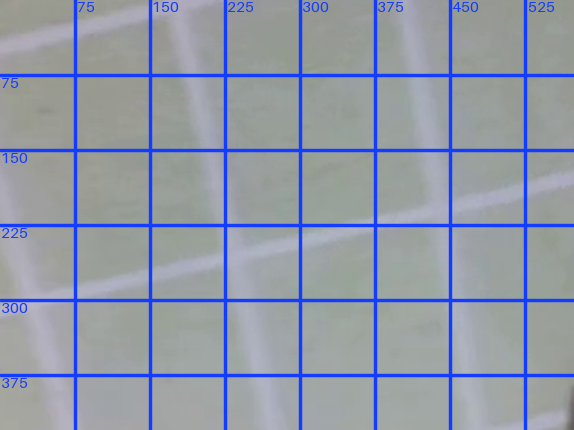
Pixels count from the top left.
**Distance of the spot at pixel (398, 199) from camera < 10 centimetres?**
Nope

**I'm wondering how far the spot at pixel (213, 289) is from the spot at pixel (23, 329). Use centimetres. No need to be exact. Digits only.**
4

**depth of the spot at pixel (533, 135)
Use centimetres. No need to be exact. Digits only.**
21

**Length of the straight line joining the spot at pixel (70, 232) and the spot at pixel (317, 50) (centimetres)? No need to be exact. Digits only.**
6

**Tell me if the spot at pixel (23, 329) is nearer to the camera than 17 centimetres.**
Nope

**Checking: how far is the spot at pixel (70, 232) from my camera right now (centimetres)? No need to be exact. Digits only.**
22

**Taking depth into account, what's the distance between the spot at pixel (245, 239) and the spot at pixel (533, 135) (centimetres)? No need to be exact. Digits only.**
6

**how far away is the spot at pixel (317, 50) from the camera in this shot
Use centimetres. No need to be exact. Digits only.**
21

